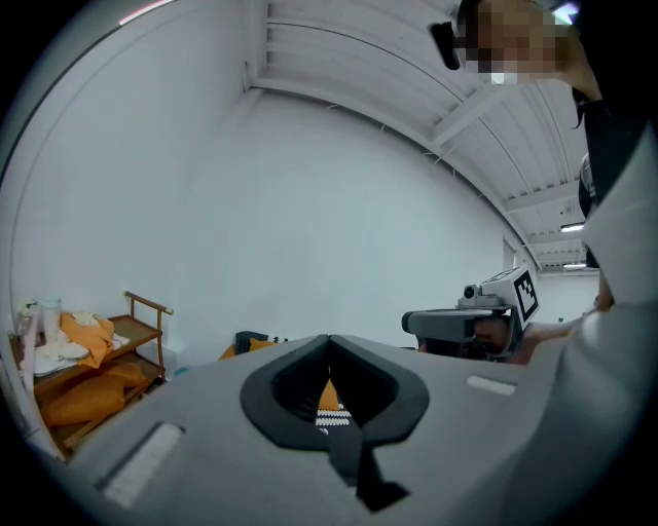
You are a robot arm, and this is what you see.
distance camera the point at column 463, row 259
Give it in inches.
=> Approximately 59.2 inches.
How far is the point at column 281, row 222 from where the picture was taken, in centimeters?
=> Approximately 107.0 centimeters.
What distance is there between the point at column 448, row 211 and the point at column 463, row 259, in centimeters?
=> Approximately 59.5 centimeters.
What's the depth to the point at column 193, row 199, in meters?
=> Approximately 0.896 meters.
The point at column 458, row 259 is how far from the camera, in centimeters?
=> Approximately 147.8 centimeters.
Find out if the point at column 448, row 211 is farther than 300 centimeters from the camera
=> No.
